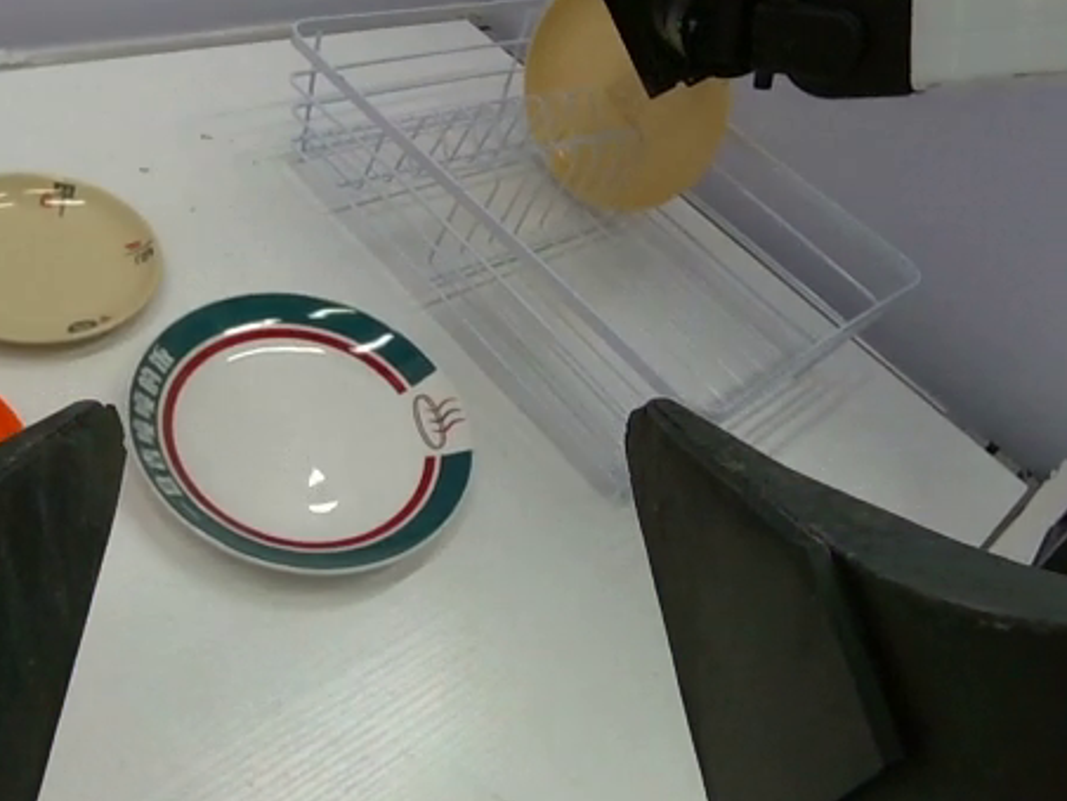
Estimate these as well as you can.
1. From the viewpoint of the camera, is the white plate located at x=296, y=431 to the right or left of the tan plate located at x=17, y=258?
right
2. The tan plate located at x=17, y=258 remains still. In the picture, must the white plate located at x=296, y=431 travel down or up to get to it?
up
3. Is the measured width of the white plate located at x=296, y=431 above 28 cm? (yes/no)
no
